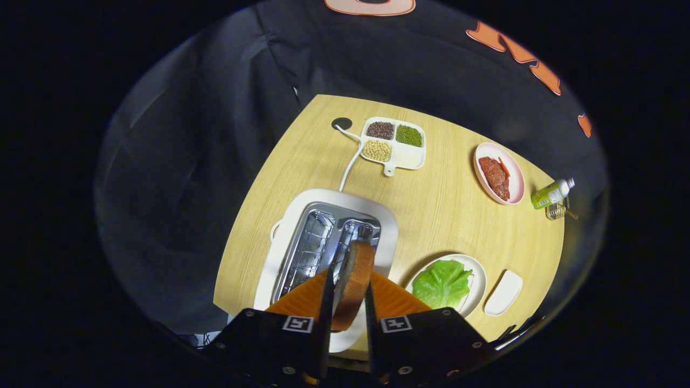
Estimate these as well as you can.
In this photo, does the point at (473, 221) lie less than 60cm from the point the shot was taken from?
Yes.

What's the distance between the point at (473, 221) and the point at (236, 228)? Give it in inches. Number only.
21.9

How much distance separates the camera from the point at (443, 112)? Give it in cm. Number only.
49.9

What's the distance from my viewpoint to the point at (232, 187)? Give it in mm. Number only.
676

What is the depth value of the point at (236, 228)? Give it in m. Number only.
0.357

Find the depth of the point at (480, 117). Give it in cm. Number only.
41.5

